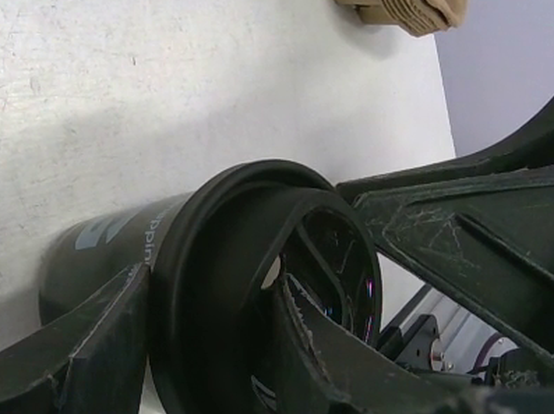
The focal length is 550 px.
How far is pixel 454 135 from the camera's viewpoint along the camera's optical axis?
651 mm

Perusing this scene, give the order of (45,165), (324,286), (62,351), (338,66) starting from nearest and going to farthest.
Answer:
1. (62,351)
2. (324,286)
3. (45,165)
4. (338,66)

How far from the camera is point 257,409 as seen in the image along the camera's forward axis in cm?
13.9

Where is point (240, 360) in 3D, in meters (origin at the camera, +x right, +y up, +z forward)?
(-0.009, -0.038, 0.134)

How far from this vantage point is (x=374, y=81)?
1.485ft

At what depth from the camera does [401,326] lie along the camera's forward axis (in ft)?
1.471

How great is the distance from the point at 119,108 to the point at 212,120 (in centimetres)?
6.2

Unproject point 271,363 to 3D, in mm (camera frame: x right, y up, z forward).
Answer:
(-1, -37, 131)

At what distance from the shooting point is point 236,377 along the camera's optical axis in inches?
5.27

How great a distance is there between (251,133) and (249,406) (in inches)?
7.97

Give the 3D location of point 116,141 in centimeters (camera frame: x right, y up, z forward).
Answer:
(-7.1, 2.9, 23.8)

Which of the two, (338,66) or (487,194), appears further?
(338,66)

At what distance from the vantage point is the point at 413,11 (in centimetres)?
38.2

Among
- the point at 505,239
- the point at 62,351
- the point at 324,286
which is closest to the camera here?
the point at 62,351

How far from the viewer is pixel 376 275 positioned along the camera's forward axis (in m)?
0.180

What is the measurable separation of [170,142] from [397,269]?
0.841ft

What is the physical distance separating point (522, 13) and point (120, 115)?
488 millimetres

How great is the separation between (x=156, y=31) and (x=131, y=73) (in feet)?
0.094

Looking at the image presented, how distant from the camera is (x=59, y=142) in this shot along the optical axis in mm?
214

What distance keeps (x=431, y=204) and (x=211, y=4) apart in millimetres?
178

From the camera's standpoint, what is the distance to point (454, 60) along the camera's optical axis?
62.7cm

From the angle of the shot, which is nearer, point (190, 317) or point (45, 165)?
point (190, 317)

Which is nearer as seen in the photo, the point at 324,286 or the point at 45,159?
the point at 324,286
